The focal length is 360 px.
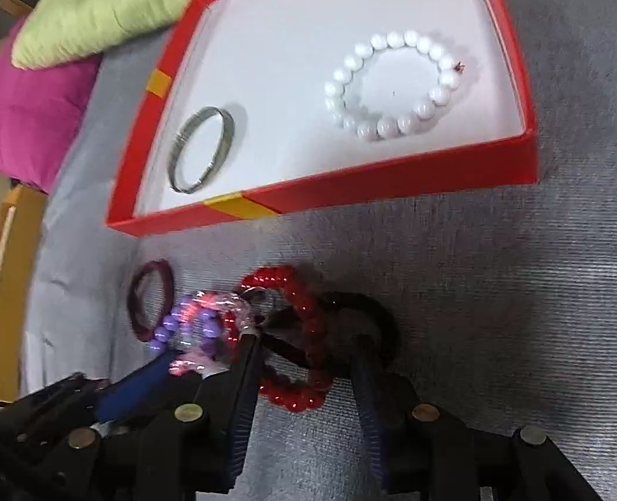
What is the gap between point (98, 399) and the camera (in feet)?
0.490

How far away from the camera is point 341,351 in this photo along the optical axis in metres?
0.135

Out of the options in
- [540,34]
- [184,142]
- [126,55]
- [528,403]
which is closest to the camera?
[528,403]

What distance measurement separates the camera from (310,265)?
15.5cm

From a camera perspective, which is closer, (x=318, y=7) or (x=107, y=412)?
(x=107, y=412)

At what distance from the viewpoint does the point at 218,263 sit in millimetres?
189

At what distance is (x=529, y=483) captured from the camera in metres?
0.053

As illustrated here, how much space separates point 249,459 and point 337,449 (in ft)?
0.153

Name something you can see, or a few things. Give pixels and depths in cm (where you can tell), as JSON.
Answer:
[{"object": "silver bangle", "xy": [202, 156]}, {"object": "red box", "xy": [412, 183], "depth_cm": 12.8}, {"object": "maroon band", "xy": [147, 301]}, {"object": "magenta cushion", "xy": [26, 119], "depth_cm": 43.5}, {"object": "white bead bracelet", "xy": [393, 86]}]

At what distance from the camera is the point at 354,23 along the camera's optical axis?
18.3cm

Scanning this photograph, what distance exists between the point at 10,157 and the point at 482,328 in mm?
696

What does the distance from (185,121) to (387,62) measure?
6.55 inches

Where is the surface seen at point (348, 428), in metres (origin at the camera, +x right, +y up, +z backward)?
(0.015, -0.067, -0.124)

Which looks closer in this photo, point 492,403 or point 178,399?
point 492,403

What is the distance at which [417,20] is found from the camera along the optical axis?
0.517ft

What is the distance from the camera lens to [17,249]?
44.3 cm

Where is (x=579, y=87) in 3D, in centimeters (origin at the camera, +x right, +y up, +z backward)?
(11.4, 6.8, -10.8)

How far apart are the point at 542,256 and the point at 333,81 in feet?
0.413
